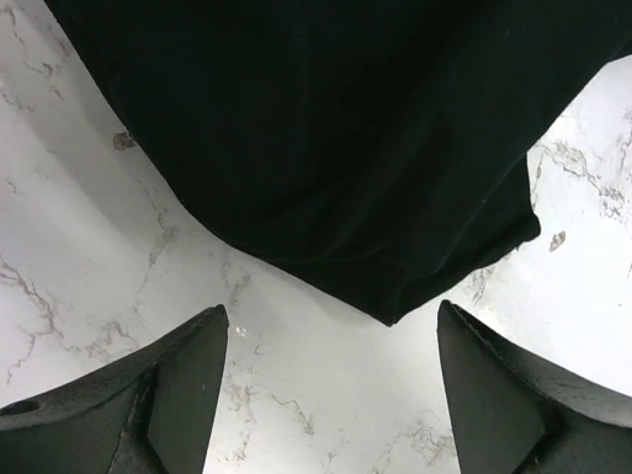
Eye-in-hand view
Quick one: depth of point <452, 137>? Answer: approximately 18.0cm
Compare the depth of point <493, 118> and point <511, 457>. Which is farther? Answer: point <493, 118>
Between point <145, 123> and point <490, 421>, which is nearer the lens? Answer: point <490, 421>
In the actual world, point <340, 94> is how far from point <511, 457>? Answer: approximately 13.5cm
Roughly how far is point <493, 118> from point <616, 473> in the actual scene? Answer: approximately 15.2cm
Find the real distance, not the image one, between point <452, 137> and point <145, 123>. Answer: approximately 10.8cm
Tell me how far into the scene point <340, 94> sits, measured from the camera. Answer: approximately 17.9cm
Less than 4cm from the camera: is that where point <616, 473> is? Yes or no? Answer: no
